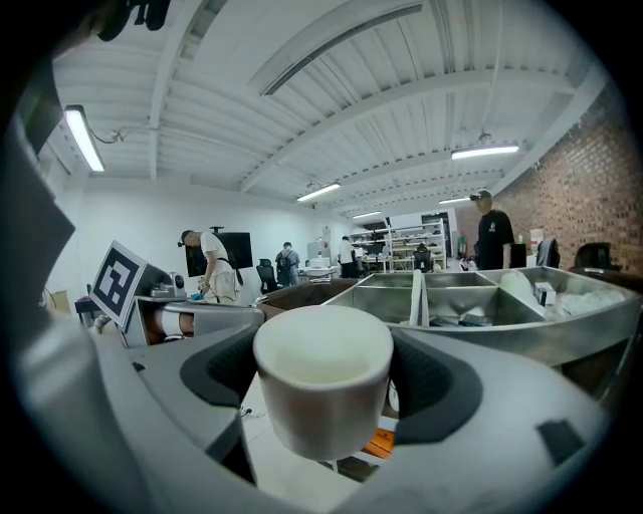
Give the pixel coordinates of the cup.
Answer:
(323,403)

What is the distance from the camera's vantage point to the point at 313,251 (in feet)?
13.706

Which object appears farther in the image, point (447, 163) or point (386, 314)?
point (447, 163)

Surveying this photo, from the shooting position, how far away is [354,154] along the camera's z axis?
2387 mm

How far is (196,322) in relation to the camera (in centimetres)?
10.3

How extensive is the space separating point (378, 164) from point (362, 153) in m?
0.557

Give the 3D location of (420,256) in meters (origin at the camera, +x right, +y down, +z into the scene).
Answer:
(2.763, 0.107, 3.785)

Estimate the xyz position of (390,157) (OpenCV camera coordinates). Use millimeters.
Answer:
(1300, -1824, 2439)

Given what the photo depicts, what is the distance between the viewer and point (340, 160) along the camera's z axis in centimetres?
257.7

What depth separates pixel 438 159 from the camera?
2080 millimetres

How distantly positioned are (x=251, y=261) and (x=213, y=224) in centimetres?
107.5

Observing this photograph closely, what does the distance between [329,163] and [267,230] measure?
2.045 metres

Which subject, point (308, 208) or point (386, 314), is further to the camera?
point (308, 208)

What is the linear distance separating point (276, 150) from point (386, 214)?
148.35 inches

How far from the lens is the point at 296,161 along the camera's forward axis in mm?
2511

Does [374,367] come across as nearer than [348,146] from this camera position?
Yes

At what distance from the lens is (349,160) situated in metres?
2.596

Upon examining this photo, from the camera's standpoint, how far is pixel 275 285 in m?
3.140
